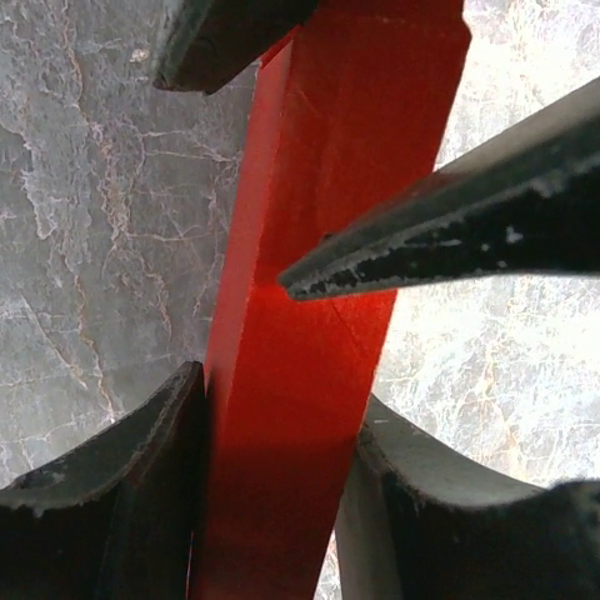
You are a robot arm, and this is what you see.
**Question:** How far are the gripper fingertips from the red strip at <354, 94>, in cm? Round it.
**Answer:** Distance is 9 cm.

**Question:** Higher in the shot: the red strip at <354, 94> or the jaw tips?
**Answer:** The red strip at <354, 94> is higher in the shot.

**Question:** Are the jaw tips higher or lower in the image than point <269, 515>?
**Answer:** In the image, the jaw tips appear higher than point <269, 515>.

